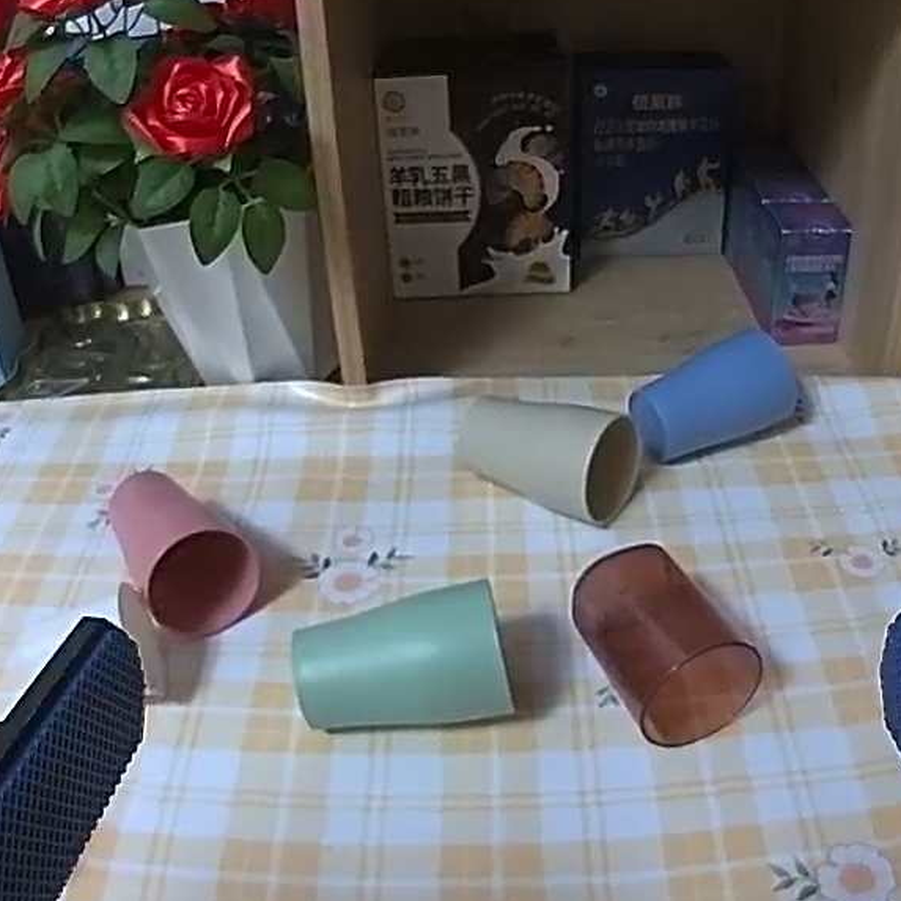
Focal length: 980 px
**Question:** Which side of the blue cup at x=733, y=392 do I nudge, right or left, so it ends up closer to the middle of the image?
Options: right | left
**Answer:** right

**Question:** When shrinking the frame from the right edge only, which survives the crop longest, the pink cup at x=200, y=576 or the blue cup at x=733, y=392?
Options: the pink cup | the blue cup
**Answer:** the pink cup

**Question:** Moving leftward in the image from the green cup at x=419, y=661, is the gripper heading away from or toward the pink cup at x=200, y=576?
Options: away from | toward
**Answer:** toward

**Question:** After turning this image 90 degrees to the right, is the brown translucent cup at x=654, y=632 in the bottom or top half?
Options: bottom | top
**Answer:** bottom

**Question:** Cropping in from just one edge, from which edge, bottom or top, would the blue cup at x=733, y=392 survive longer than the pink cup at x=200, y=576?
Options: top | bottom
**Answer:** bottom

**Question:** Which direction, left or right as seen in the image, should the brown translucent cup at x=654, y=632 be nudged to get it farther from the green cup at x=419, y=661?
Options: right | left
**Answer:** right

